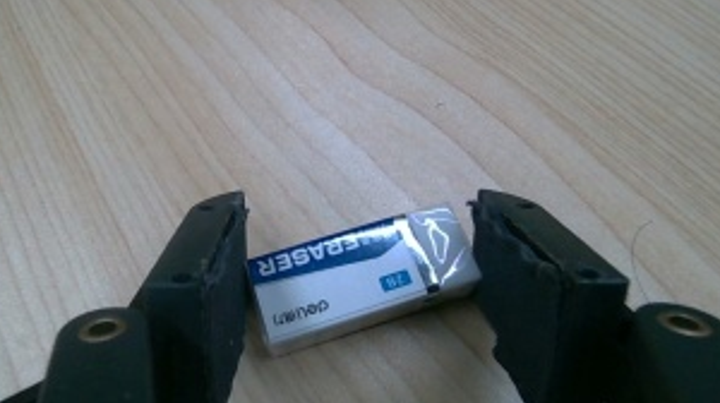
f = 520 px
sensor-to-eraser distance: 9 centimetres
longest side of the eraser: 4 centimetres
